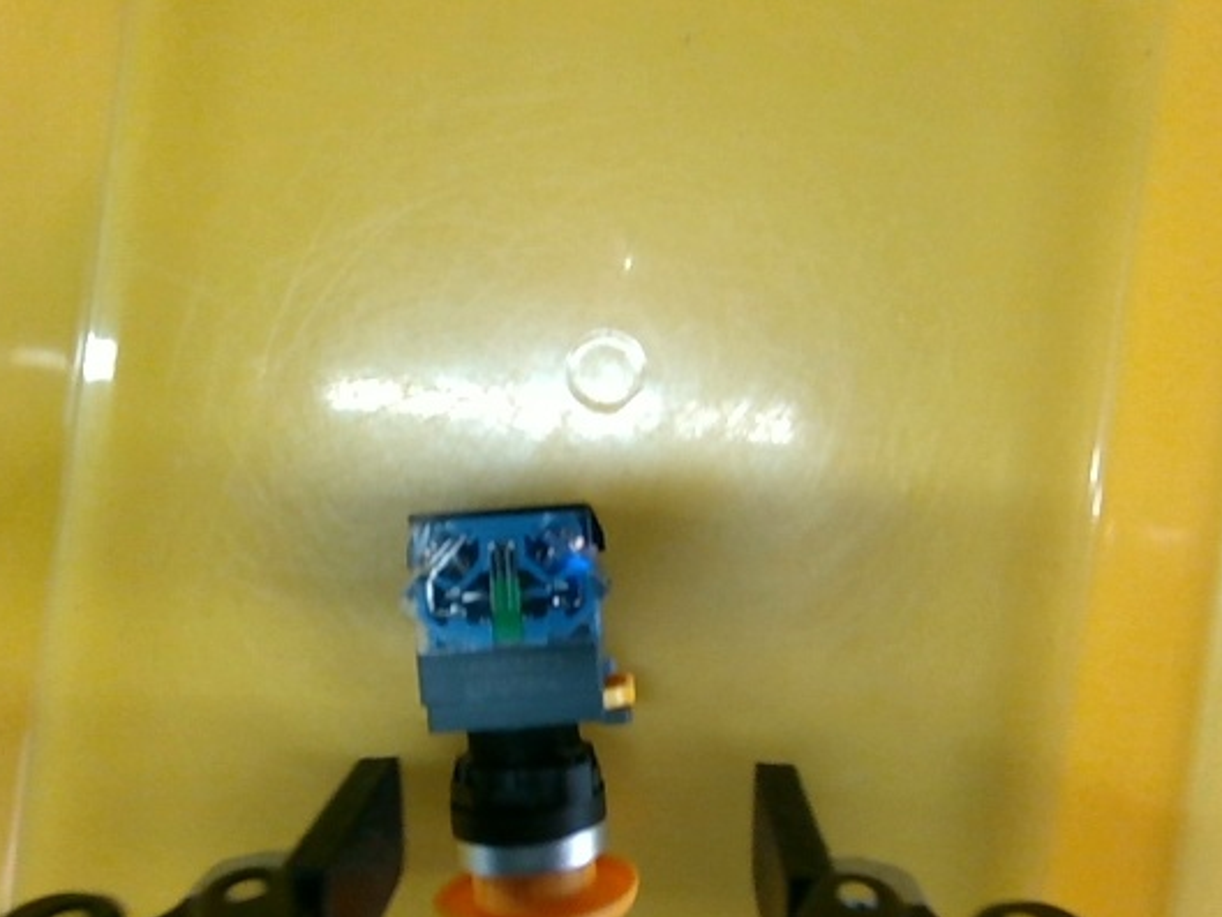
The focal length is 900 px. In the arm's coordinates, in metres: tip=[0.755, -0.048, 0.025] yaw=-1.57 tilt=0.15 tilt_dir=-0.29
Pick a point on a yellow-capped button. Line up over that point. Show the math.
Yellow-capped button: pixel (511, 666)
Going straight down, the gripper lands at: (582, 807)
Gap right in the picture ≈ -0.012 m
Gap up in the picture ≈ 0.027 m
Picture right, in the arm's axes = (cos(yaw), sin(yaw)) = (cos(-1.57), sin(-1.57)) = (0.001, -1.000)
Picture up, in the arm's axes = (-sin(yaw), cos(yaw)) = (1.000, 0.001)
Move = gap right × picture right + gap up × picture up = -0.012 × (0.001, -1.000) + 0.027 × (1.000, 0.001) = (0.027, 0.012) m
New position = tip + move = (0.755, -0.048) + (0.027, 0.012) = (0.782, -0.036) m
Length of the move = √(0.027² + 0.012²) = 0.030 m
Lined up to begin with (within 0.02 m)? 0.030 ≥ 0.02, so no
